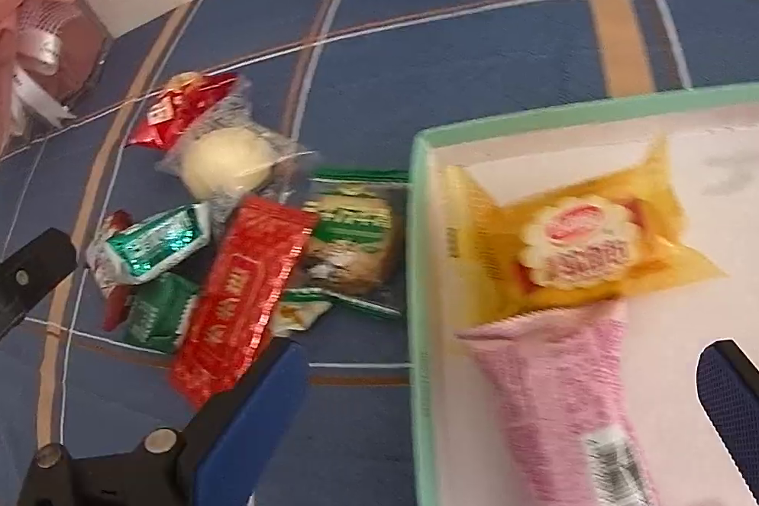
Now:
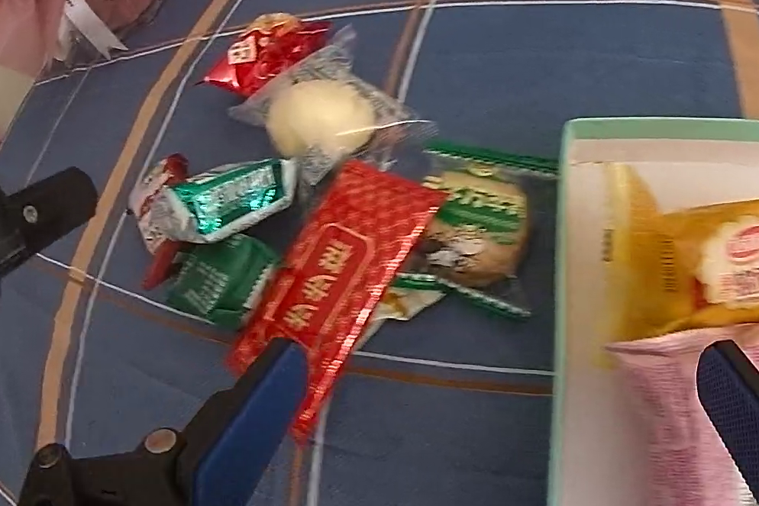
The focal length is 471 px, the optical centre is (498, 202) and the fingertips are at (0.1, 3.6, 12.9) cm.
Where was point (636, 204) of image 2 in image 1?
[474, 201]
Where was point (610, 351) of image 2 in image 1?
[461, 339]
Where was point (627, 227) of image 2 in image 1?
[469, 224]
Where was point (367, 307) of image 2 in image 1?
[261, 321]
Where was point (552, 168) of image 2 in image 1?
[408, 178]
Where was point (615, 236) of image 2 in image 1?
[459, 233]
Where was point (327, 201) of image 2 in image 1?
[232, 234]
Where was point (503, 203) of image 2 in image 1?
[369, 216]
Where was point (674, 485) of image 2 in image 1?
[524, 460]
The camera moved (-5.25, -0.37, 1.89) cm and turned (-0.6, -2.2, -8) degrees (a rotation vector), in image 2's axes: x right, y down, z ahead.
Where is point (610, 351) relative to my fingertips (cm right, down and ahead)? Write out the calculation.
Match in image 1: (461, 339)
Lens distortion: small
Corrected for the turn = (461, 339) rotated by (0.6, 2.2, 8) degrees = (461, 328)
Shift in x = 461 − 610 = -149 px
Pixels from centre = 461 − 498 = -37 px
Depth = (focal length × move right − pixels from centre × move ahead) ÷ shift = (471 × (-5.25) − (-37) × 1.89) ÷ (-149) = (-2472.75 − (-69.93)) ÷ (-149) = -2402.82 ÷ (-149) = 16.1 cm
Right of the camera ≈ 4.1 cm
Down from the camera ≈ 5.4 cm
Offset = (right, down, depth) − fingertips = (4.1, 5.4, 16.1) − (0.1, 3.6, 12.9) = (4.0, 1.8, 3.2) cm
If I closed now, would that point be between the fingertips? no
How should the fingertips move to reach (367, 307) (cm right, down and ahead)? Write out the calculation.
Match in image 1: (261, 321)
Lens distortion: too large to triangulate
Depth ≈ 16.4 cm
Right of the camera ≈ -4.8 cm
Down from the camera ≈ 3.8 cm
Offset = (right, down, depth) − fingertips = (-4.8, 3.8, 16.4) − (0.1, 3.6, 12.9) = (-4.9, 0.2, 3.5) cm
If I closed now, would that point be between the fingertips? no
